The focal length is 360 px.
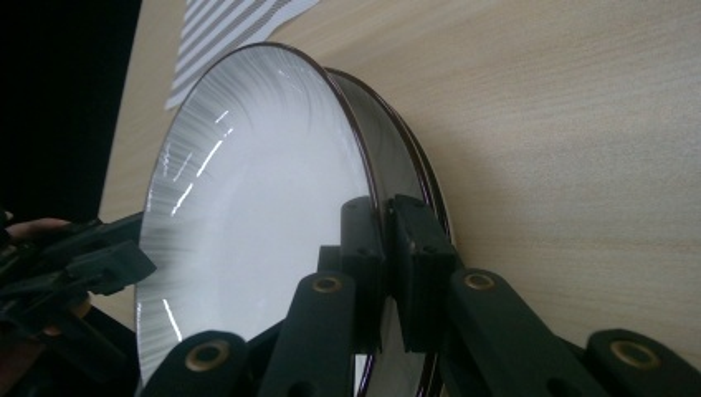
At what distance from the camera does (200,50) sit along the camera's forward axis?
14.98 inches

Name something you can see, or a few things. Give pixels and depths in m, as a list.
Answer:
- top plate [267, 189]: 0.197 m

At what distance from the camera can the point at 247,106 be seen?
0.635 feet

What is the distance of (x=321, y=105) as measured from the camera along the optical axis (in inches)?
6.51

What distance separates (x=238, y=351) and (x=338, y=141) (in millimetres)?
121

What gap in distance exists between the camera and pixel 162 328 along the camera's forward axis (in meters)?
0.209

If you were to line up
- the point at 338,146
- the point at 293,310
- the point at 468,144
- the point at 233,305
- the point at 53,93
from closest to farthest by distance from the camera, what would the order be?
the point at 293,310 < the point at 468,144 < the point at 338,146 < the point at 233,305 < the point at 53,93

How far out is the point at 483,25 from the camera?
5.77 inches

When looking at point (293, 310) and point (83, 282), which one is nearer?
point (293, 310)

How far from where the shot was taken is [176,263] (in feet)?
0.701

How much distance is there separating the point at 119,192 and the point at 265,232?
430mm

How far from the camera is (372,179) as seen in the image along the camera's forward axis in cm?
9.6

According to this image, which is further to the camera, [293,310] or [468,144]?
[468,144]

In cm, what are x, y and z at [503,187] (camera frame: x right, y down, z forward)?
(5.5, -0.4, 12.9)

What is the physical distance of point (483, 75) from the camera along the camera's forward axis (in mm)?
142

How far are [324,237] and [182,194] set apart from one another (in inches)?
4.09

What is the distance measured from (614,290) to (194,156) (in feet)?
0.684

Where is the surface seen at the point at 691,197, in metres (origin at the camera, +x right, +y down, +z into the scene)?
(0.090, 0.000, 0.094)
